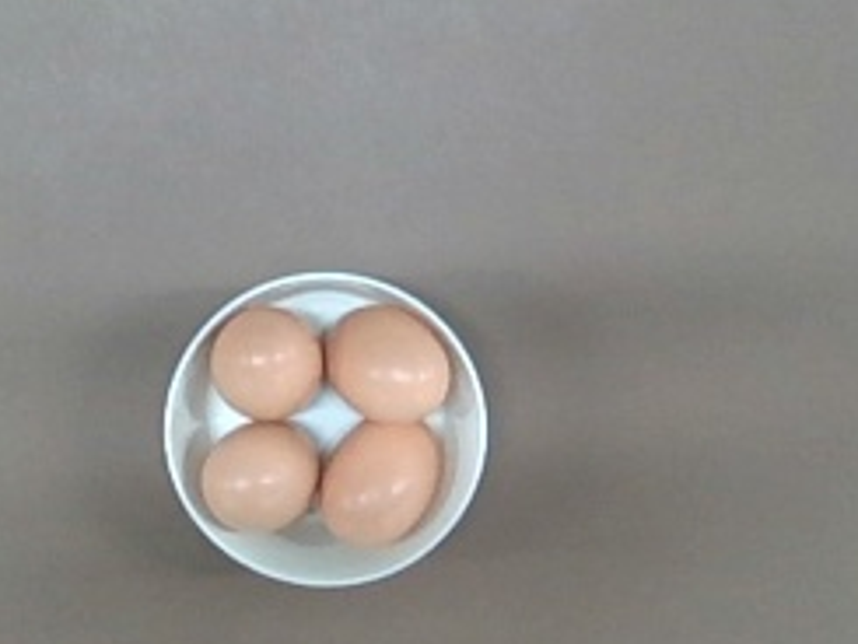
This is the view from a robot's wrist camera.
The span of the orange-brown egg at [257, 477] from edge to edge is 0.04 m.
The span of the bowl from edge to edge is 0.12 m.
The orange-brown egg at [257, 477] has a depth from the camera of 0.50 m.
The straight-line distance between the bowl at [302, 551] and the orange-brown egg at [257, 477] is 0.04 m.
